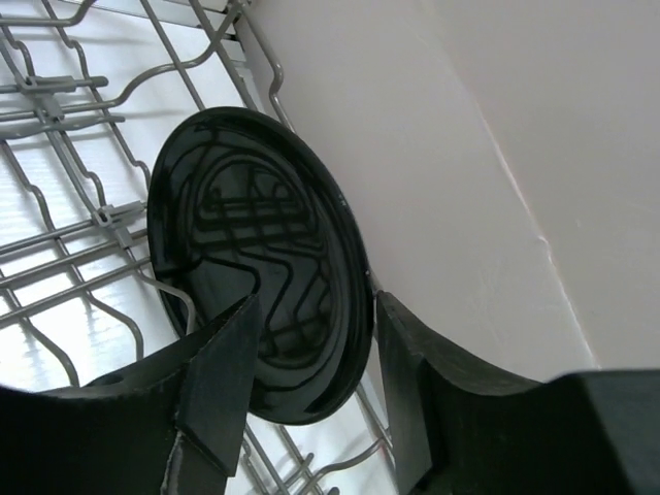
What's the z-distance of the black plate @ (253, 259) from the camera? 18.0 centimetres from the camera.
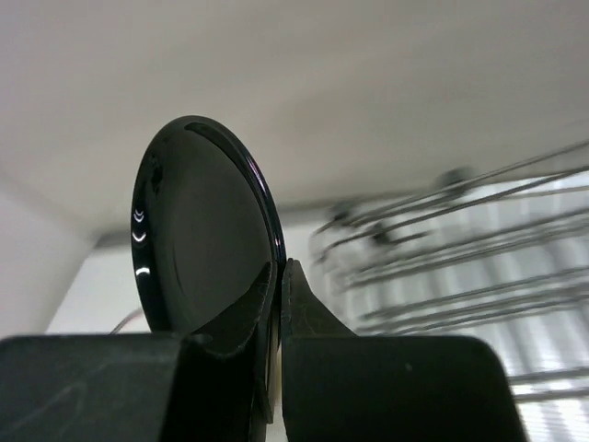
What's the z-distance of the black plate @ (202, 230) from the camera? 20.6 centimetres from the camera.
